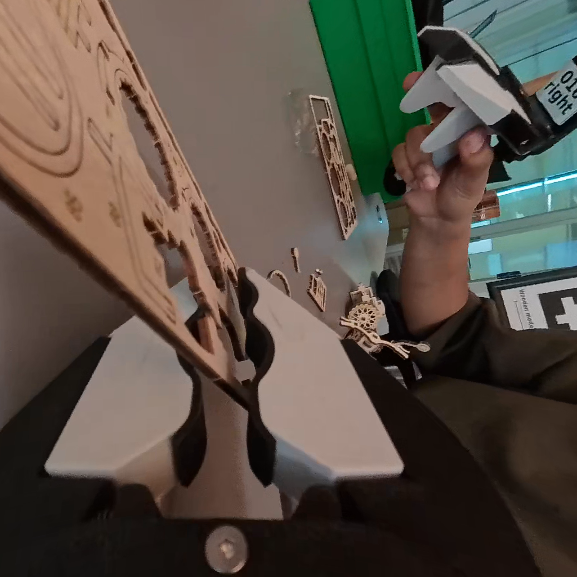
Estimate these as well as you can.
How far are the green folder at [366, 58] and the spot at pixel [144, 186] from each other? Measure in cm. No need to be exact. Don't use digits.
Fifty-one centimetres.
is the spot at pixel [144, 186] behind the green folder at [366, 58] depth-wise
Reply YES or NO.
NO.
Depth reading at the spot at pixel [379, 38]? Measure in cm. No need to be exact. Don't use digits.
Forty-eight centimetres.
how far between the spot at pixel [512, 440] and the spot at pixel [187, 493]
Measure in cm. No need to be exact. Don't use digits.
Thirty-nine centimetres.
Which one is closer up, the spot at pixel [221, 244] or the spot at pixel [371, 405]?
The spot at pixel [371, 405].
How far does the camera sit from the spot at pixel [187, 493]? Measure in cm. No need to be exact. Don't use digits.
Sixteen centimetres.
